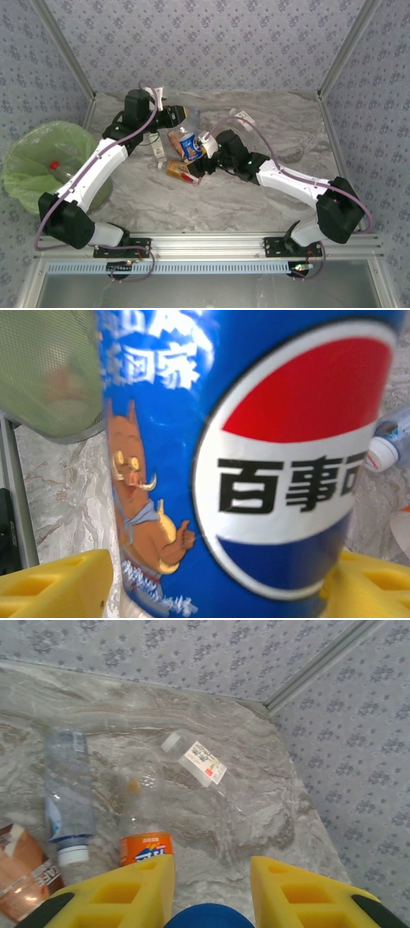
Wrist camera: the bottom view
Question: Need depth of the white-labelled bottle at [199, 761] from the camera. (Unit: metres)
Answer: 0.458

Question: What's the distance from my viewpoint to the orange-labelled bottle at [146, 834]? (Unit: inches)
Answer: 12.6

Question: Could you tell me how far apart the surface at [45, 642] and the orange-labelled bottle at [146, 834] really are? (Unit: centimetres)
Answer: 35.6

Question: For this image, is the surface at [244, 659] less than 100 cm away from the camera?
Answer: Yes.

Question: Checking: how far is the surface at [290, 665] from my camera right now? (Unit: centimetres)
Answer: 71.1

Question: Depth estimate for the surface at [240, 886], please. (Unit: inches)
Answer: 17.7

